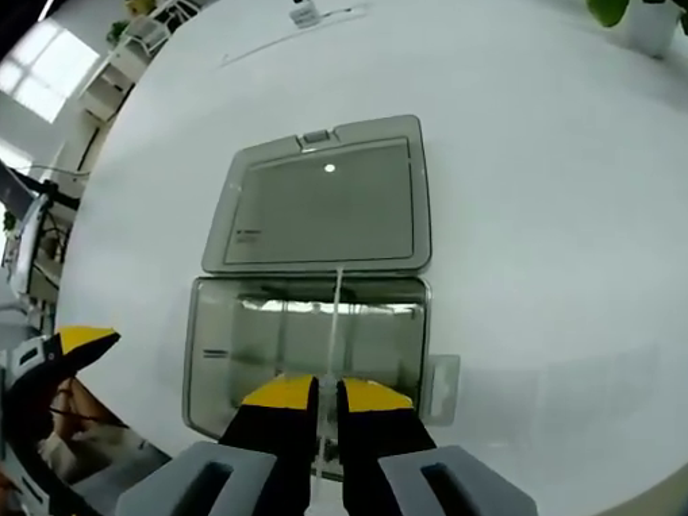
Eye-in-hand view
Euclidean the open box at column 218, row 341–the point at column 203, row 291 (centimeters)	4.4
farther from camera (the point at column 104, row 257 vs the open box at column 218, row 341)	point at column 104, row 257
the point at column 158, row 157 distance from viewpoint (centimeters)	36.1
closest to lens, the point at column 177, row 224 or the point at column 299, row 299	point at column 299, row 299
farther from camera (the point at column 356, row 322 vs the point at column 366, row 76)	point at column 366, row 76
